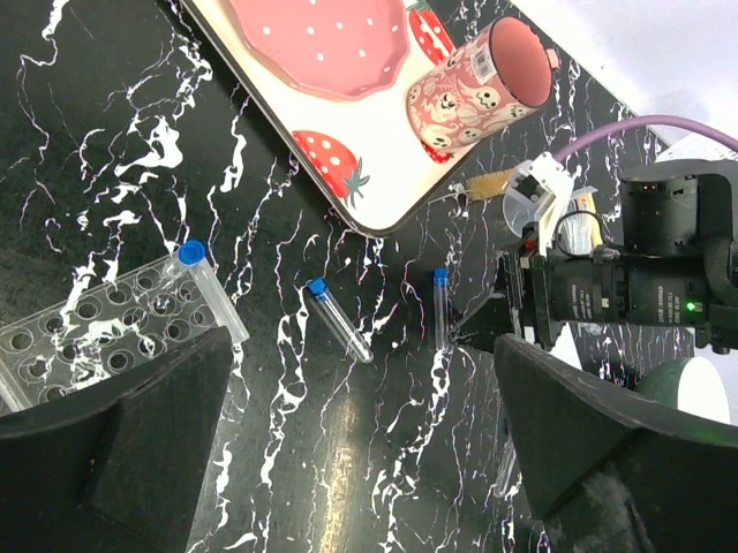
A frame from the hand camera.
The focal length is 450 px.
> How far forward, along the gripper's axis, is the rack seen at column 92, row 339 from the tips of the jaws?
around 76 mm
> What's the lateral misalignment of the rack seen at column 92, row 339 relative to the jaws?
180 mm left
